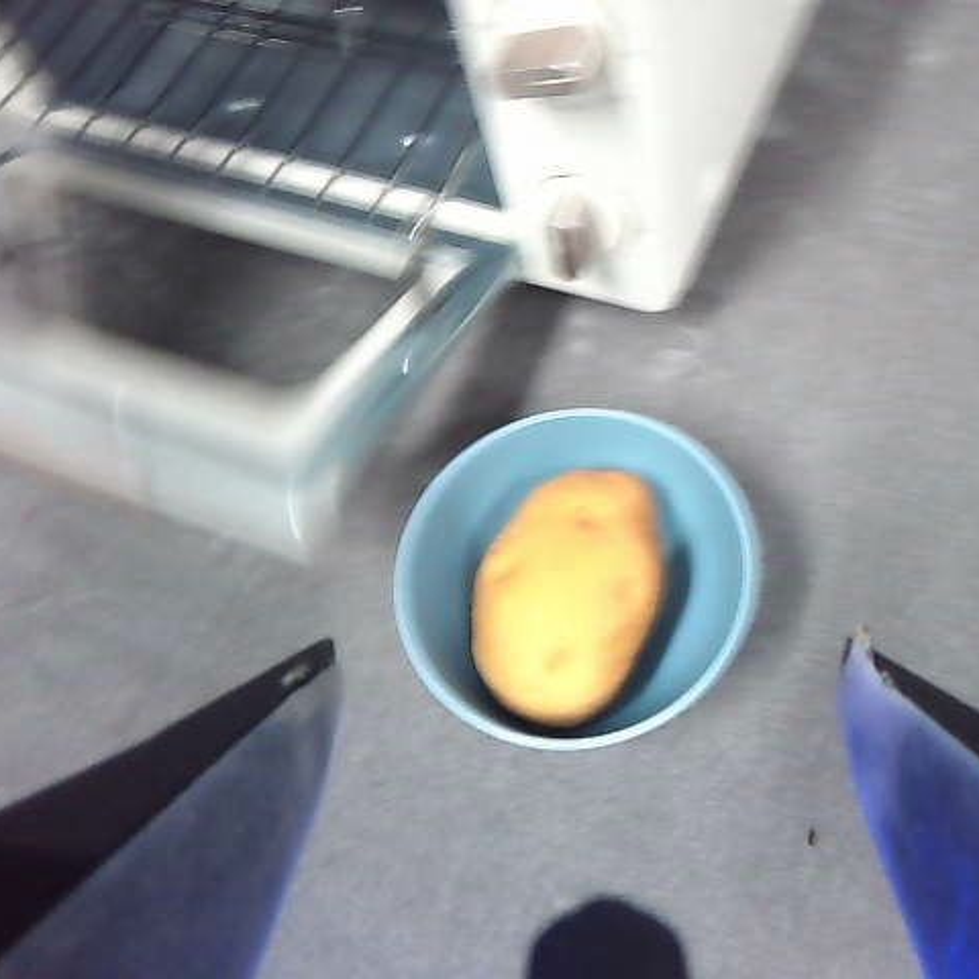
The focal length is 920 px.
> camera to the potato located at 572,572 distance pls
30.5 cm
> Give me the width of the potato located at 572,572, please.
6.1 cm
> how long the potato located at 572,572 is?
9.1 cm
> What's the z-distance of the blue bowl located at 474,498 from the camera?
34.3 cm
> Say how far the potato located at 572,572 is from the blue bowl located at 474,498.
5.8 cm
